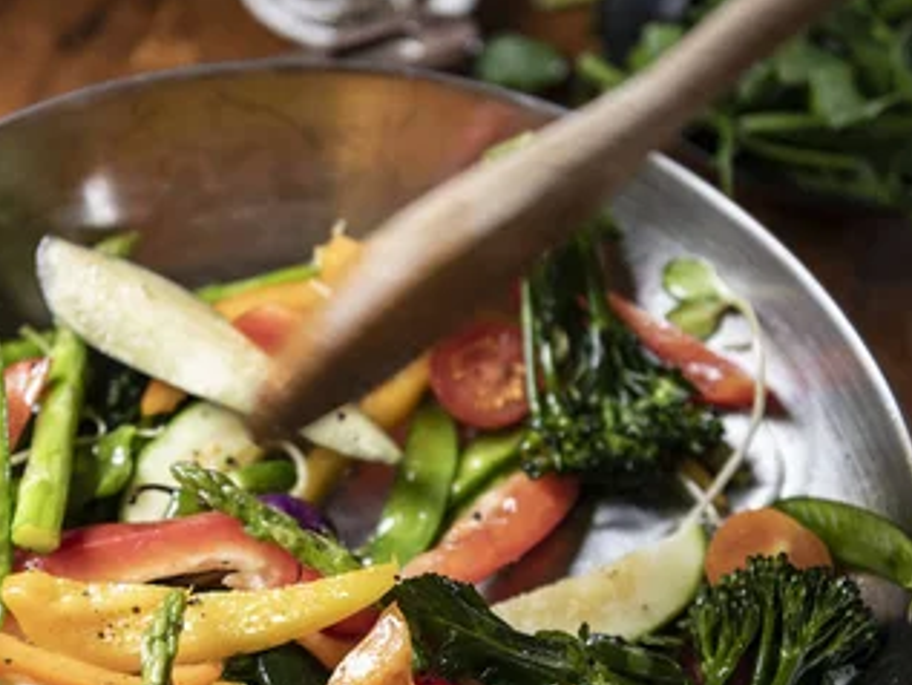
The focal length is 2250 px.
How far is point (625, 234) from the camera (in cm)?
57.2
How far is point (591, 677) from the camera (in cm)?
47.3
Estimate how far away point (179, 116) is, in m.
0.571
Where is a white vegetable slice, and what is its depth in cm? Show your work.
Pixel: (179, 341)
Opposite edges: (35, 260), (395, 461)
Apparent size = sqrt((395 - 35)^2 + (461 - 260)^2) = 412 px
Actual size: about 9.9 cm
Distance from the camera = focal length * actual size / apparent size = 2250 * 9.9 / 412 = 54.1 cm
